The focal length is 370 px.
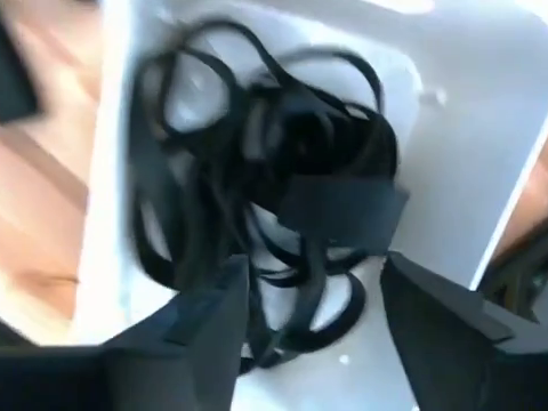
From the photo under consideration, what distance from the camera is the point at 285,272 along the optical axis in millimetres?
193

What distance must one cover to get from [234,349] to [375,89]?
0.143 meters

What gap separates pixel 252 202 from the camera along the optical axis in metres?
0.180

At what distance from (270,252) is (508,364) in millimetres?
143

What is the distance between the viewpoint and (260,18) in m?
0.172

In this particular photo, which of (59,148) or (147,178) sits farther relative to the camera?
(59,148)

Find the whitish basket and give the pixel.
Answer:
(506, 102)

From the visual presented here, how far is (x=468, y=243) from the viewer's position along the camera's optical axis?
0.433ft

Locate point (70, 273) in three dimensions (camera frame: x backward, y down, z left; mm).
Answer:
(-206, 38, 112)

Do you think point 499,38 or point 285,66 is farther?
point 285,66

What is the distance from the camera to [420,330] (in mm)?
79

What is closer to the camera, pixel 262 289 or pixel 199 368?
pixel 199 368

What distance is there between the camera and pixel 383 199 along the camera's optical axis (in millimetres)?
153

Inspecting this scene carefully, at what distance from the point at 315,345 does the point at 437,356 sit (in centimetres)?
12.0

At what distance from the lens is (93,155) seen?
18.8 centimetres

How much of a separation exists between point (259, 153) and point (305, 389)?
149 millimetres

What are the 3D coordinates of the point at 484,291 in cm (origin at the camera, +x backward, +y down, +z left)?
(-21.0, 5.0, -12.2)

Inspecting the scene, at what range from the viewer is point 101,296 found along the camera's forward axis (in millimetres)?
208
